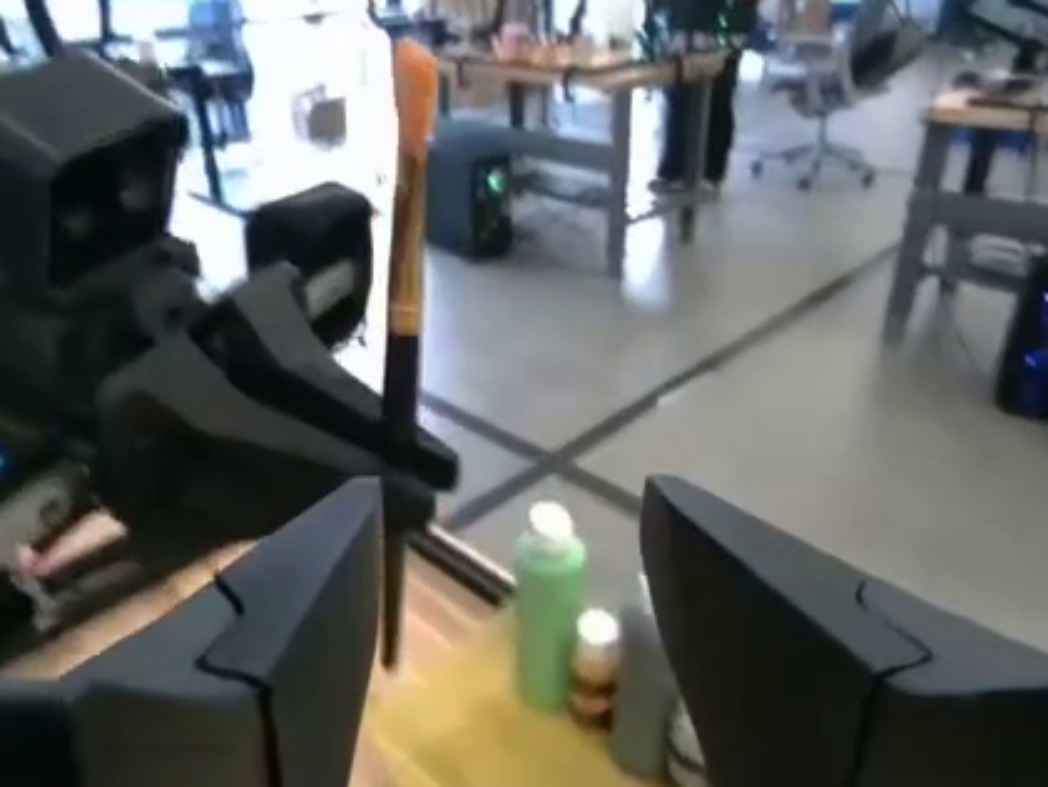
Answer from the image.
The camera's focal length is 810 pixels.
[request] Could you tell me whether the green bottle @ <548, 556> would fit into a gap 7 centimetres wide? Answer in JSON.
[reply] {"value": true}
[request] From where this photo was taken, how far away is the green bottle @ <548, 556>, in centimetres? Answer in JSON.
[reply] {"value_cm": 54.8}
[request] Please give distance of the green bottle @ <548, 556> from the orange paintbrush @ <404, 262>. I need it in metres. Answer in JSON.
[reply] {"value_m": 0.413}
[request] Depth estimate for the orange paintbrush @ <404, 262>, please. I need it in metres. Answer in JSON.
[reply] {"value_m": 0.168}
